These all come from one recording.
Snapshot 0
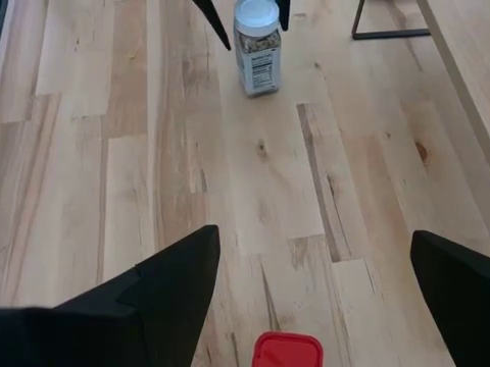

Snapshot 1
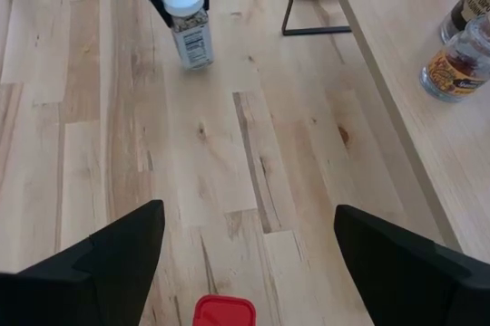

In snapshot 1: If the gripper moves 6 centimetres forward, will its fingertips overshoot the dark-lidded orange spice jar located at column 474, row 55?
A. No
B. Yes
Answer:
A.
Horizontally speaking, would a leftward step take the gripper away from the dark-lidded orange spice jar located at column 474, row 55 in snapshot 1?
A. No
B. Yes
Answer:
B.
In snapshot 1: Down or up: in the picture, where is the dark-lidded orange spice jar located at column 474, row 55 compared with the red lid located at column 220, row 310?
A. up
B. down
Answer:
A.
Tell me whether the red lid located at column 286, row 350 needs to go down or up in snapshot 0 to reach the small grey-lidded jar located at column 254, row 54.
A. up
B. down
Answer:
A.
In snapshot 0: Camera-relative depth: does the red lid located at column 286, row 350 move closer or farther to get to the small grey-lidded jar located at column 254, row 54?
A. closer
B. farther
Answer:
B.
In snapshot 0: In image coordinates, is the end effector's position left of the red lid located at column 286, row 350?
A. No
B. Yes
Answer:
A.
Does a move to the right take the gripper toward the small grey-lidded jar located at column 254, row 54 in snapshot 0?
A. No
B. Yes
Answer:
A.
